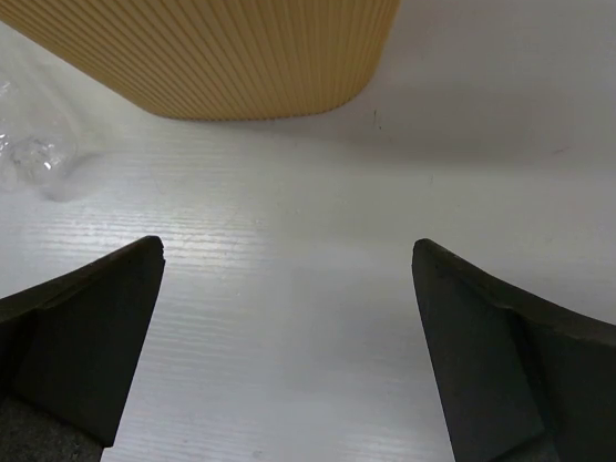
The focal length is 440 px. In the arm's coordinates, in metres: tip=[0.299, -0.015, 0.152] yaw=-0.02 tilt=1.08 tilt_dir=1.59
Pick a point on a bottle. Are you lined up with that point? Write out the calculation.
Bottle: at (0, 117)
Going straight down, the gripper lands at: (312, 265)
Error right in the image ≈ -0.231 m
Error up in the image ≈ 0.107 m
Image right, in the arm's axes = (cos(yaw), sin(yaw)) = (cos(-0.02), sin(-0.02)) = (1.000, -0.020)
Image up, in the arm's axes = (-sin(yaw), cos(yaw)) = (0.020, 1.000)
Move = error right * image right + error up * image up = -0.231 * (1.000, -0.020) + 0.107 * (0.020, 1.000) = (-0.229, 0.112) m
Goal = tip + move = (0.299, -0.015) + (-0.229, 0.112) = (0.070, 0.097) m
Length of the move = sqrt((-0.229)^2 + 0.112^2) = 0.255 m
Lined up (within 0.02 m)? 0.255 >= 0.02, so no
